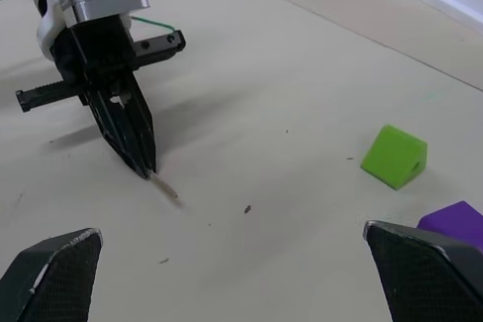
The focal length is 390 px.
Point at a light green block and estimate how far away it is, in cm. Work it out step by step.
Pixel: (393, 157)
Edge pixels: (373, 142), (421, 173)
Size in pixels = sqrt((421 - 373)^2 + (173 - 142)^2) = 57 px
Actual size: about 3.7 cm
Depth = focal length * actual size / size in pixels = 390 * 3.7 / 57 = 25.3 cm
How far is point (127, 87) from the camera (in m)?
0.269
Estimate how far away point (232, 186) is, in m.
0.256
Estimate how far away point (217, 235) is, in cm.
23.0
